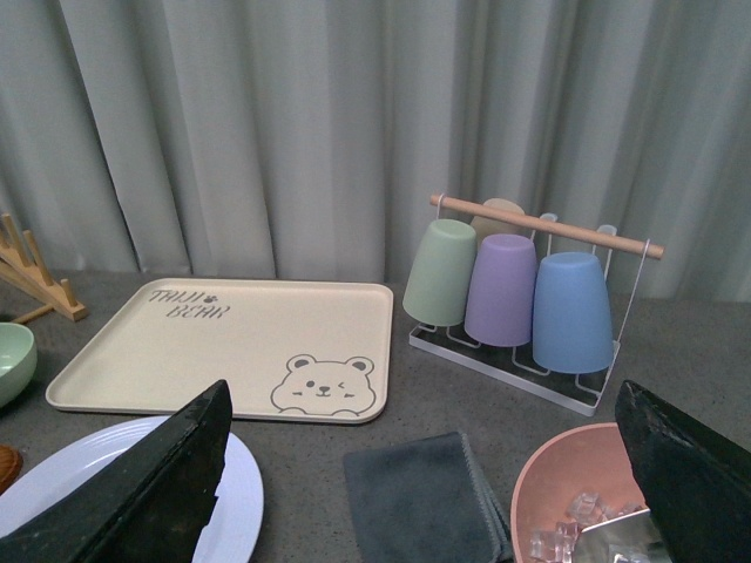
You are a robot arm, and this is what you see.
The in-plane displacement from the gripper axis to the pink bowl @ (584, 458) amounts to 0.15 m to the right and 0.23 m down.
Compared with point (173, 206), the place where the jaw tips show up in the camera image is lower.
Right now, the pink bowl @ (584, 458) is 0.32 m from the gripper tips.
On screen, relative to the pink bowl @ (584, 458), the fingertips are higher.
